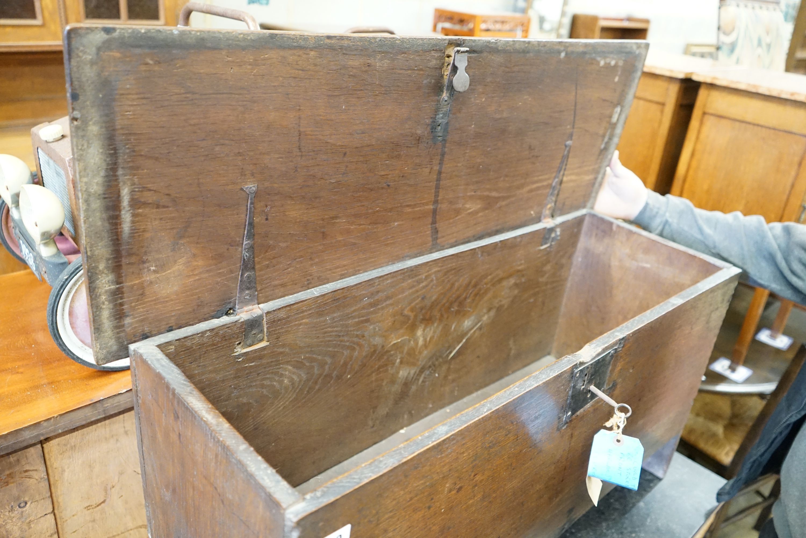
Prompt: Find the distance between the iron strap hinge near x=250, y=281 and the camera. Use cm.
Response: 116.4 cm

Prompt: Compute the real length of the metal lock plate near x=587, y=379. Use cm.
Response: 14.2 cm

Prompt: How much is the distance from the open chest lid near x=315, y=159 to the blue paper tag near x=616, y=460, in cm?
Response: 58.4 cm

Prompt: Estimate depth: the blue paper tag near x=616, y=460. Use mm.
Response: 1171 mm

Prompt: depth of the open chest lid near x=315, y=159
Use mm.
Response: 1138 mm

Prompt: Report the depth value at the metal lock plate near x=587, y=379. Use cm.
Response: 115.5 cm

